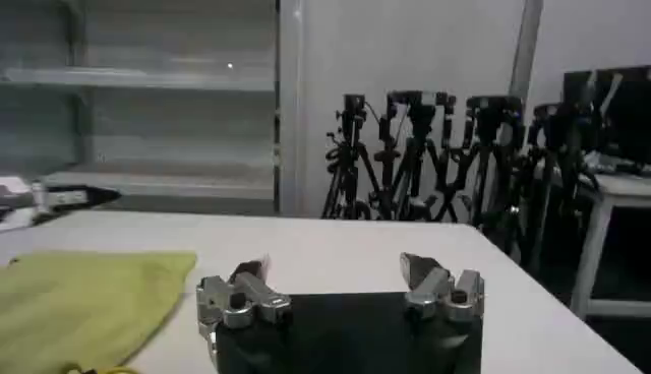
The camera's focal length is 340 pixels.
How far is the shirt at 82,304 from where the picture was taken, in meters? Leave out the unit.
0.380

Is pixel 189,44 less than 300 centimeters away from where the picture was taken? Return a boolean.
true

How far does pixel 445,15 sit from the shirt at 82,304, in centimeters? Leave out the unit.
172.6

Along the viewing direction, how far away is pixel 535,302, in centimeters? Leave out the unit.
44.0

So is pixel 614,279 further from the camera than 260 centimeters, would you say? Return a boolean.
false

